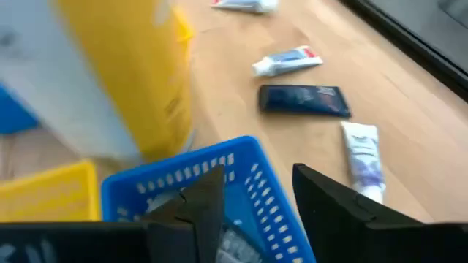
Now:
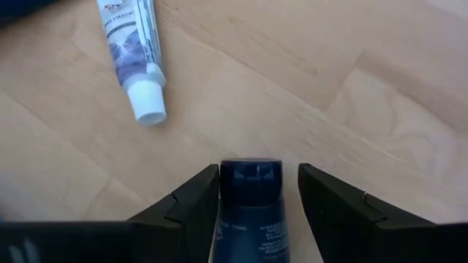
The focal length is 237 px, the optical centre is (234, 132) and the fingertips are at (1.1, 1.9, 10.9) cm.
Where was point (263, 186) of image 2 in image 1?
out of view
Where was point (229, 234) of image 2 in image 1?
out of view
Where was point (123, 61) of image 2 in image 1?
[369, 175]
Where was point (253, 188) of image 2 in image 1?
out of view
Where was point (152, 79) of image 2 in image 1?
[382, 193]
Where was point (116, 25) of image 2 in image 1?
[363, 151]
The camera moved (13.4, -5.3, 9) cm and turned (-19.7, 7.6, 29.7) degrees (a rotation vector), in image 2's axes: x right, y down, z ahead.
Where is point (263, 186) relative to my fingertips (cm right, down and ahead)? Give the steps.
Match in image 1: out of view, so can't triangulate
Estimated depth ≈ 9.8 cm
Right of the camera = (x − centre x) × depth / focal length = (263 − 234) × 9.8 / 237 = 1.2 cm
Down from the camera = (y − centre y) × depth / focal length = (186 − 132) × 9.8 / 237 = 2.2 cm
From the fingertips = (right, down, depth) − fingertips = (1.2, 2.2, 9.8) − (1.1, 1.9, 10.9) = (0.1, 0.3, -1.1) cm
Between the fingers? yes
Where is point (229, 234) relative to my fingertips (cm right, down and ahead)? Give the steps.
Match in image 1: out of view, so can't triangulate
Estimated depth ≈ 9.8 cm
Right of the camera = (x − centre x) × depth / focal length = (229 − 234) × 9.8 / 237 = -0.2 cm
Down from the camera = (y − centre y) × depth / focal length = (234 − 132) × 9.8 / 237 = 4.2 cm
From the fingertips = (right, down, depth) − fingertips = (-0.2, 4.2, 9.8) − (1.1, 1.9, 10.9) = (-1.3, 2.3, -1.1) cm
Between the fingers? no
